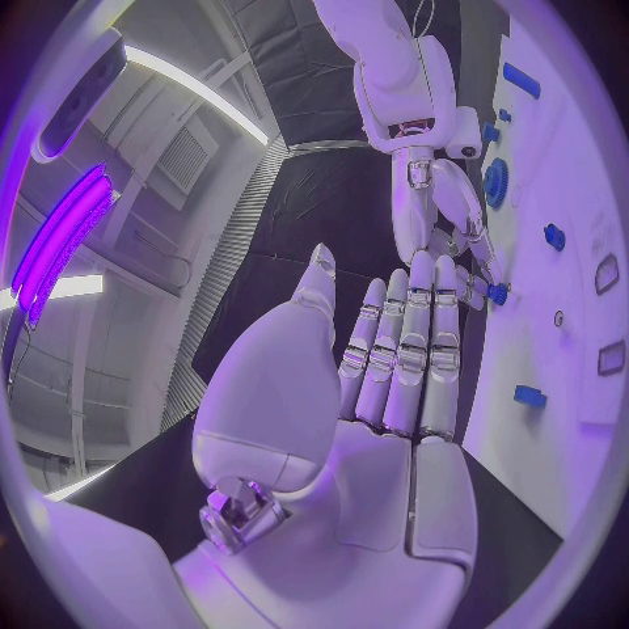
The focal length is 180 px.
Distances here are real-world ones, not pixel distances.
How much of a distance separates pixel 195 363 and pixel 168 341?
1.892 feet

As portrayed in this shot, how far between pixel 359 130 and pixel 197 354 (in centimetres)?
170.1

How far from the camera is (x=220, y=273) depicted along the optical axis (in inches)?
47.93

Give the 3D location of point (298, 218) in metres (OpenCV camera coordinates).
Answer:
(-0.115, -0.474, 1.001)

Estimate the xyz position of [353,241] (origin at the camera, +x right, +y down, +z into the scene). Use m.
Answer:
(0.172, -0.288, 0.811)

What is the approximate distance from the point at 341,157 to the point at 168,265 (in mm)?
1797

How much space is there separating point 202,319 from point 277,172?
3.632 feet

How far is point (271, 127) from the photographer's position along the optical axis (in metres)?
1.564

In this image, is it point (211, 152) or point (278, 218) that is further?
point (211, 152)

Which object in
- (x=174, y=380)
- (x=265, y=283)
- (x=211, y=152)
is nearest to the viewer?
(x=265, y=283)

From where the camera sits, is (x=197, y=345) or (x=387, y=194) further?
(x=197, y=345)

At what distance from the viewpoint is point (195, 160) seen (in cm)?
132.9

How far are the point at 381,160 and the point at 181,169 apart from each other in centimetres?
184.0

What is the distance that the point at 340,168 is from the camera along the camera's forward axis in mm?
975

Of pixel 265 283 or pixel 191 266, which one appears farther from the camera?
pixel 191 266

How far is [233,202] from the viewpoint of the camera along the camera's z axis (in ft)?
4.641

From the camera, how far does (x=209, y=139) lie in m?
1.357

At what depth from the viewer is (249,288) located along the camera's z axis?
1.025 meters

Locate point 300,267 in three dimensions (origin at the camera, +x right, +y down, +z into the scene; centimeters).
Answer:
(-8.6, -20.1, 90.0)

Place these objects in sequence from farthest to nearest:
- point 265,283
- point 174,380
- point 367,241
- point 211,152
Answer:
point 211,152
point 174,380
point 265,283
point 367,241

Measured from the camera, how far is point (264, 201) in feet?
3.955

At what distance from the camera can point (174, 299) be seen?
1394 millimetres

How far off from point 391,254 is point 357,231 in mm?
200
